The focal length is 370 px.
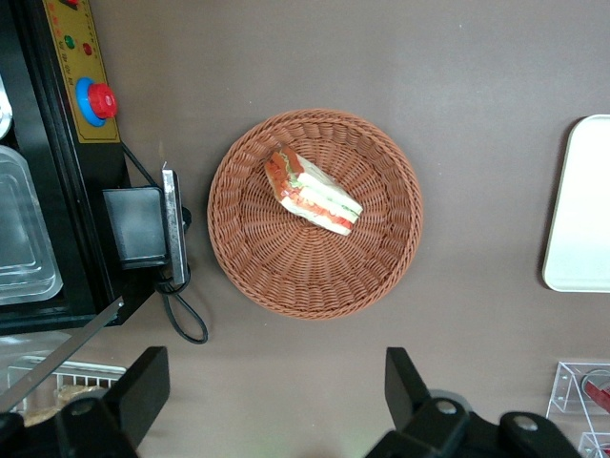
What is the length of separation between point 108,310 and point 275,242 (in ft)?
0.778

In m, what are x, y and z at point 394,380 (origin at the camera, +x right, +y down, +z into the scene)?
(0.031, 0.052, 0.132)

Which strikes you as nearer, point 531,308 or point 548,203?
point 548,203

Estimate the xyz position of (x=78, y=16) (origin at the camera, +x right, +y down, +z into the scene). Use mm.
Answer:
(-280, -265, 450)

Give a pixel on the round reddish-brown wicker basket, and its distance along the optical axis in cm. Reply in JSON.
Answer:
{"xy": [247, 258], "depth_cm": 55.5}

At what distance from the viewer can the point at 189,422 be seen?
0.661 metres

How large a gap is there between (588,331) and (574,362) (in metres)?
0.059

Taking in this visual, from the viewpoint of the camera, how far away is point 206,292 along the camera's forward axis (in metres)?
0.595

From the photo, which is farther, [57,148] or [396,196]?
[396,196]

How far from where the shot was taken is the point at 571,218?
21.96 inches

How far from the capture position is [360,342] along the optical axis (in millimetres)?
617

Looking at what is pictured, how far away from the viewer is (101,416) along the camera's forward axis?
0.333 ft

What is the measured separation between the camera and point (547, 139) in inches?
20.88

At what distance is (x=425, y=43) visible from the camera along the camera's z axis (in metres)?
0.499

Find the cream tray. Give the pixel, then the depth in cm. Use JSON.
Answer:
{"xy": [581, 209], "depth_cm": 55.5}

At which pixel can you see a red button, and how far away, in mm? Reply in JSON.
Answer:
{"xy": [96, 100], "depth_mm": 443}

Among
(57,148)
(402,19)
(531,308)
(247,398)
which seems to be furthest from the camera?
(247,398)

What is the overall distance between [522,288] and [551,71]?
1.060ft

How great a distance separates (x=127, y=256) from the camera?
51.3 cm

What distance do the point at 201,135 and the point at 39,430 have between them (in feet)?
1.569

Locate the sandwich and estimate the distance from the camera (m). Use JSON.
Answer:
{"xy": [313, 194], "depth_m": 0.431}
